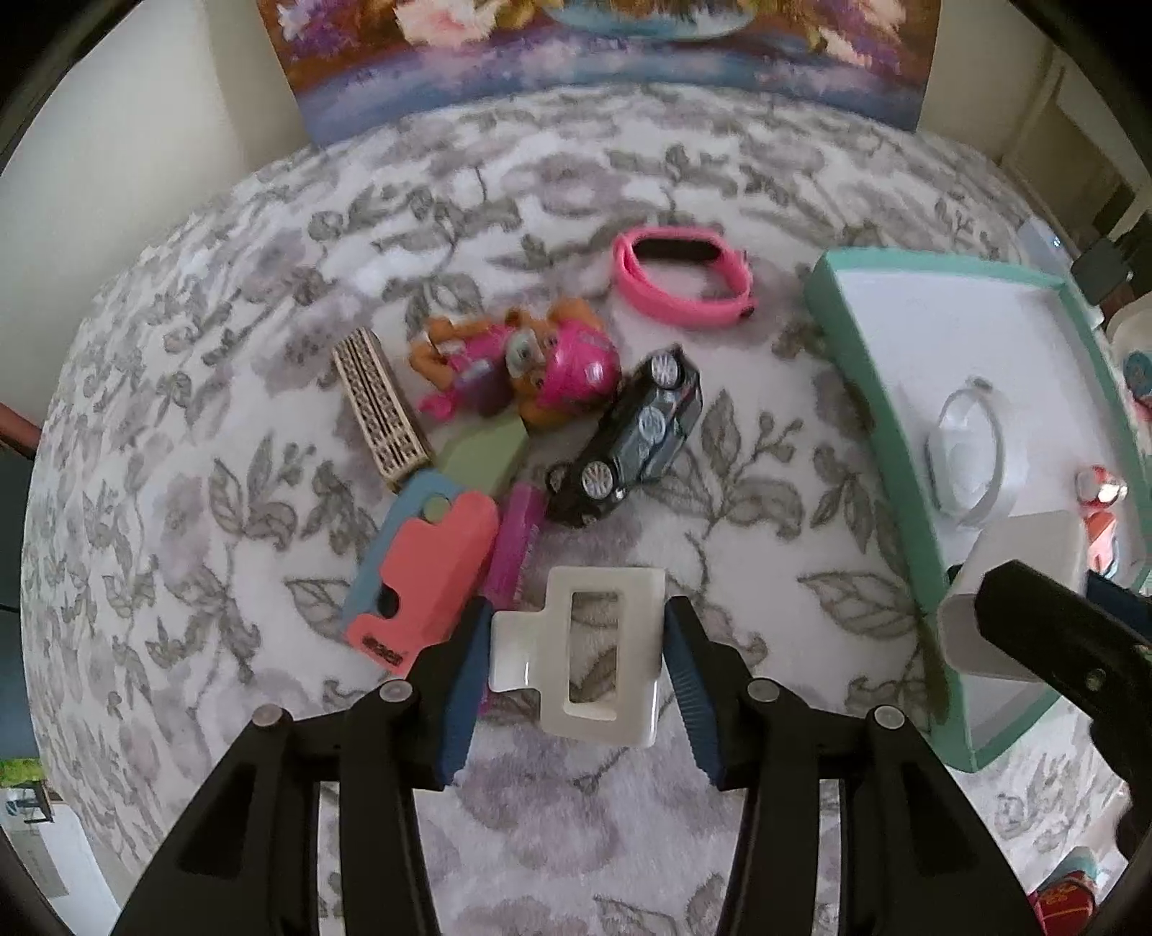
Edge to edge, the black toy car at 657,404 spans 3 centimetres.
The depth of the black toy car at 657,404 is 14 centimetres.
